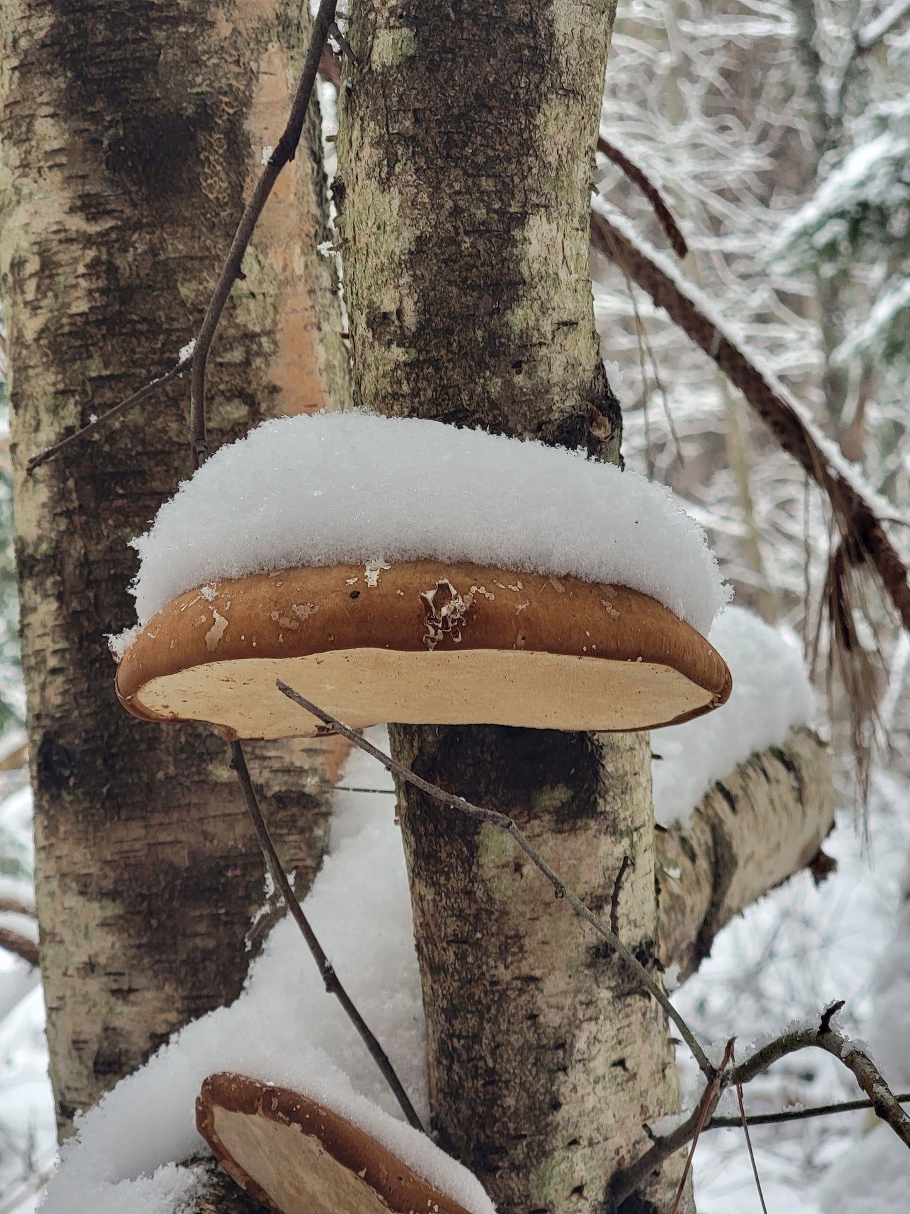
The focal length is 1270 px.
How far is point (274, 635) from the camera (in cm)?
34.4
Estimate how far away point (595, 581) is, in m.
0.365
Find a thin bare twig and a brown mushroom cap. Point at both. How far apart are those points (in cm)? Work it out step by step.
Thin bare twig: pixel (527, 850), depth ~ 37.1 cm
Brown mushroom cap: pixel (417, 653), depth ~ 35.0 cm
Offset across the image ~ 6.6 cm
Depth offset = 37.1 - 35.0 = 2.1 cm
Straight-line distance = sqrt(offset across the image**2 + depth offset**2) = sqrt(6.6**2 + 2.1**2) = 6.9 cm
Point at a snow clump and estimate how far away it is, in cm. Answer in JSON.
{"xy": [424, 514], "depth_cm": 36.1}
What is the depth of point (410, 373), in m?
0.420
